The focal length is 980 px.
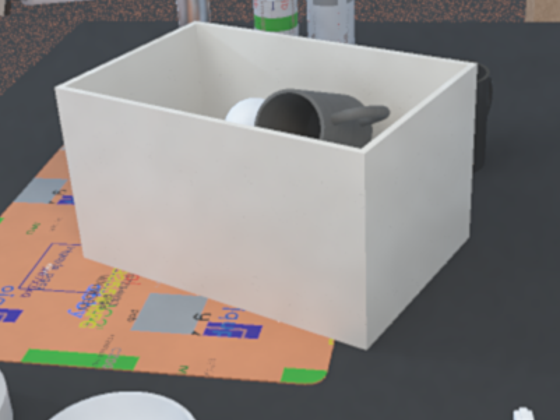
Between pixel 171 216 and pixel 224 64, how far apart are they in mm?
218

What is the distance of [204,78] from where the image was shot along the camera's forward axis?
3.300 feet

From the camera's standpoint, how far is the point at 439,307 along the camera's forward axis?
2.697 ft

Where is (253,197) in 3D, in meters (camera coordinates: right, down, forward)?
(-0.021, -0.010, 0.769)

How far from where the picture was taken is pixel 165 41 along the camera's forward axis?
0.95 m

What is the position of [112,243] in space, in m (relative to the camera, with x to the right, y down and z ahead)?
(-0.152, 0.030, 0.890)

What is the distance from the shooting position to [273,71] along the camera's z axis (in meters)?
0.95

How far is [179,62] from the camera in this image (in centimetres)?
97.1

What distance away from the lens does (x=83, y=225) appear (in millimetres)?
902

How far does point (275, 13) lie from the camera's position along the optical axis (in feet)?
3.90

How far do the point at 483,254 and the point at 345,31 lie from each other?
1.537ft

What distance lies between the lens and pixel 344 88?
917mm

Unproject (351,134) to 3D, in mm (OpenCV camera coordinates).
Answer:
(61, -65, 845)

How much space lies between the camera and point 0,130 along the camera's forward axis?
1.21m
